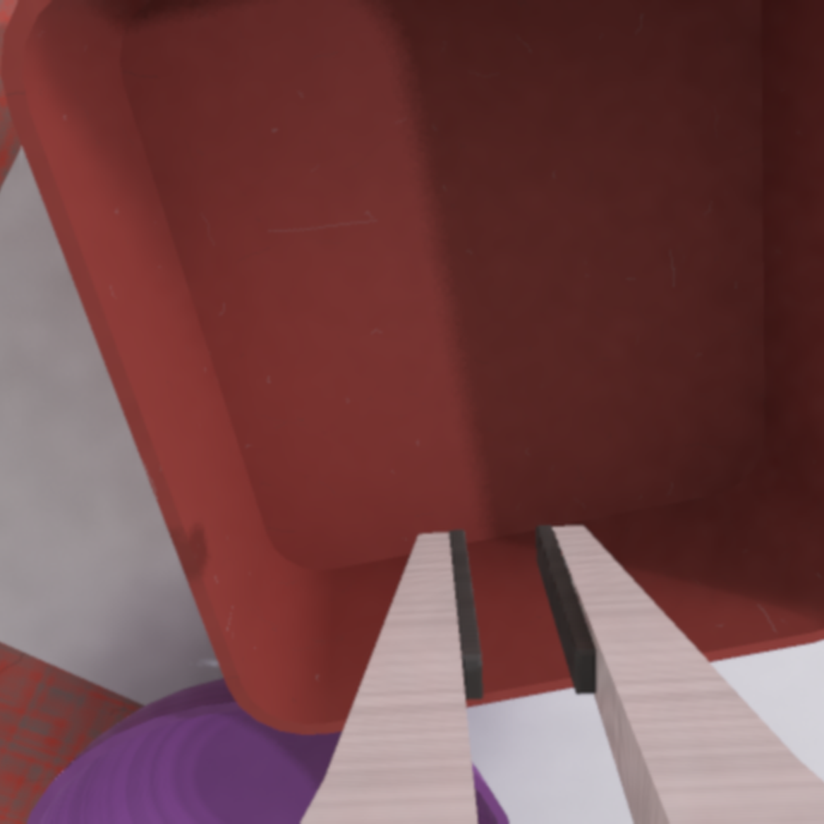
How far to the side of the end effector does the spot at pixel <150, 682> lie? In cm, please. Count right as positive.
-9.2
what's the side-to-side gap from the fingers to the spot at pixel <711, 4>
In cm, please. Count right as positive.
+5.0
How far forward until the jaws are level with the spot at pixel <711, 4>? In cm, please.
8.2
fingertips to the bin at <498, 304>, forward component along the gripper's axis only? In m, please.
0.087
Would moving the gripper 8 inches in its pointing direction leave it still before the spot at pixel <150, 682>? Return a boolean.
False
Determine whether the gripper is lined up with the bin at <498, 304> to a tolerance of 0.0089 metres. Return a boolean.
False
